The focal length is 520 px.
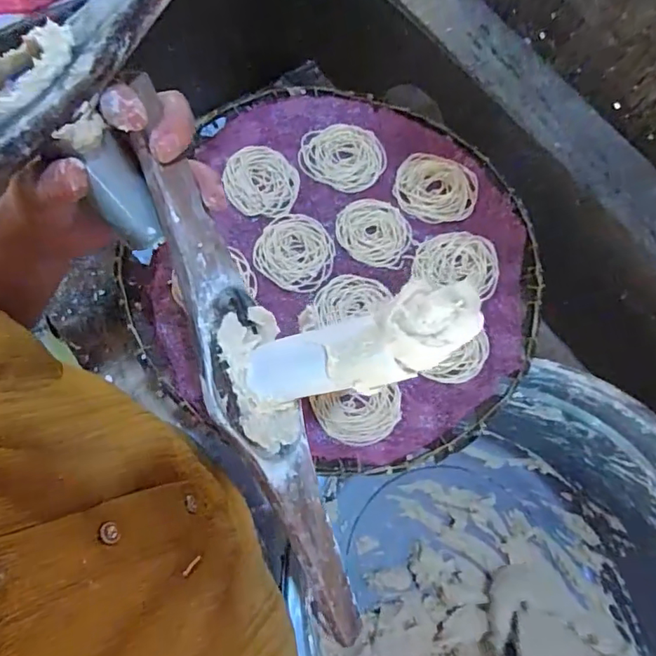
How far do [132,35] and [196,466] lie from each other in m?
0.261

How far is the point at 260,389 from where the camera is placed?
26.0cm

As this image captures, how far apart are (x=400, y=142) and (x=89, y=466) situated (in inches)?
17.25

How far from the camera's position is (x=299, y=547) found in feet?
0.940

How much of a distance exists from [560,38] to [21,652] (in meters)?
0.875

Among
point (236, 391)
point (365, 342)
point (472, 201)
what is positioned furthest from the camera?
point (472, 201)

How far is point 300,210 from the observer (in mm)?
510

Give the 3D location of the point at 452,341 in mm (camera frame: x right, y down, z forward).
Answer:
(48, 6, 218)

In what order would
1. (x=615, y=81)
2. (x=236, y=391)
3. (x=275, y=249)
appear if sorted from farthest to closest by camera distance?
1. (x=615, y=81)
2. (x=275, y=249)
3. (x=236, y=391)

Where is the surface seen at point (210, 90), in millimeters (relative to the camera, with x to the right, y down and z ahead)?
(-166, -324, 711)

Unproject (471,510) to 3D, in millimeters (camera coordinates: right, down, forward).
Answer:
(165, 219, 644)

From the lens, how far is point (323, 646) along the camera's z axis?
1.755ft

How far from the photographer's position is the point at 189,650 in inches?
9.44

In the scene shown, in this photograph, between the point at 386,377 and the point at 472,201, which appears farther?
the point at 472,201

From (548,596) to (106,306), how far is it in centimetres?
63.2

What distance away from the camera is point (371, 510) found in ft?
2.047

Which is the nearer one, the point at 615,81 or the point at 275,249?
the point at 275,249

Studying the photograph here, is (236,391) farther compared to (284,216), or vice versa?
(284,216)

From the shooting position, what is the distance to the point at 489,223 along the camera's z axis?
0.531 m

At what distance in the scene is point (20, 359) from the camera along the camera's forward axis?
31.0cm

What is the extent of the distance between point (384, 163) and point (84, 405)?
0.375 m

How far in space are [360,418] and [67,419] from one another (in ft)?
0.756

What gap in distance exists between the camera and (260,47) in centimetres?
68.6
